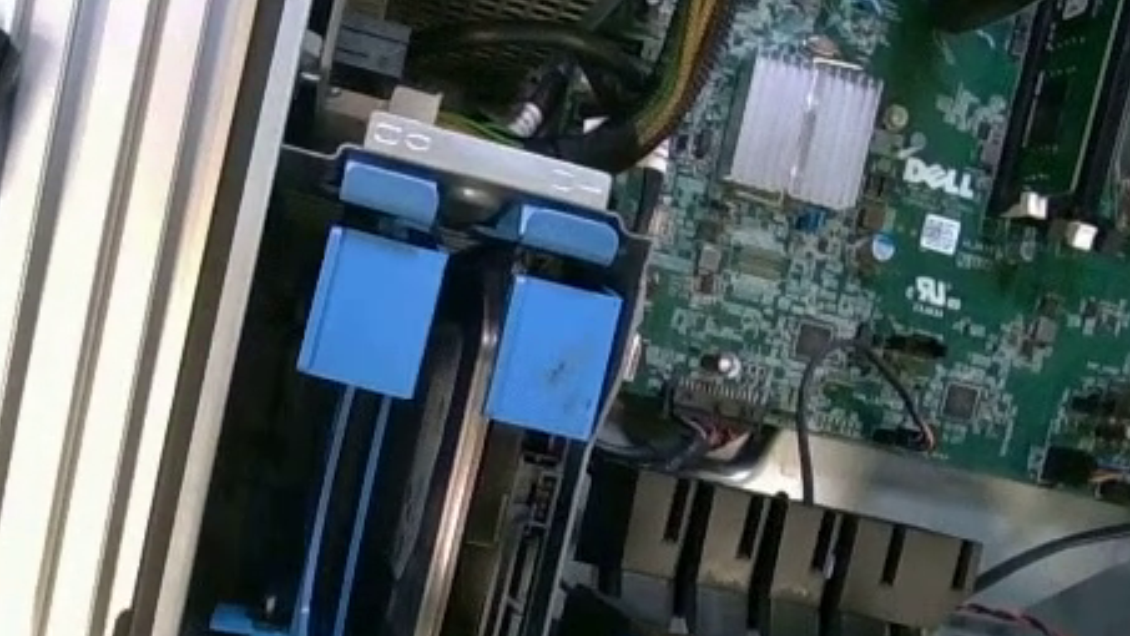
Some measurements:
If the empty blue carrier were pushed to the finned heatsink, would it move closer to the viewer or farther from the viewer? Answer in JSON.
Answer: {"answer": "farther"}
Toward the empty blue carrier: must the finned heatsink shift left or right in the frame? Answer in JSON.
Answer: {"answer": "left"}
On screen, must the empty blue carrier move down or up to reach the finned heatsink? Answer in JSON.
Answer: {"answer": "up"}
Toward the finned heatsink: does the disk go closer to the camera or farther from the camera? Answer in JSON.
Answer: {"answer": "farther"}
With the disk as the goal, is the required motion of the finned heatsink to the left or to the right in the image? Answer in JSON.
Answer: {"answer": "left"}
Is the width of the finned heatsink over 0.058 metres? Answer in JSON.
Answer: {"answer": false}
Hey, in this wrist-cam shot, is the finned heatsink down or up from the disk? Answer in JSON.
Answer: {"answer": "up"}
